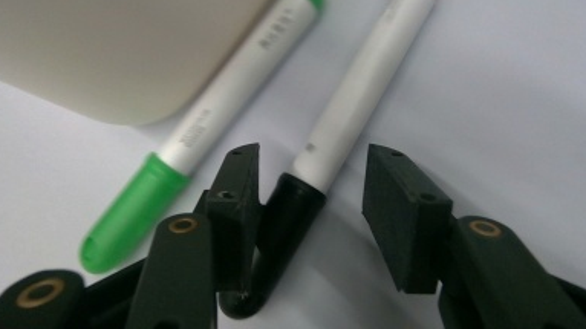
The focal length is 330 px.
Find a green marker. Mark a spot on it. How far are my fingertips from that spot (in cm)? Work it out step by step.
Where the fingertips would meet: at (305, 164), depth ≈ 11.2 cm
Green marker: at (130, 218), depth ≈ 11.9 cm
Ahead = object depth − fingertip depth = 11.9 − 11.2 = 0.7 cm
Right of the fingertips ≈ -6.2 cm
Down from the fingertips ≈ 2.0 cm
Total distance = √(ahead² + right² + down²) = √(0.7² + (-6.2)² + 2.0²) = 6.6 cm
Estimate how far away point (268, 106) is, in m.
0.132
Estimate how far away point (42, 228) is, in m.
0.142
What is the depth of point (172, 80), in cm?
11.9
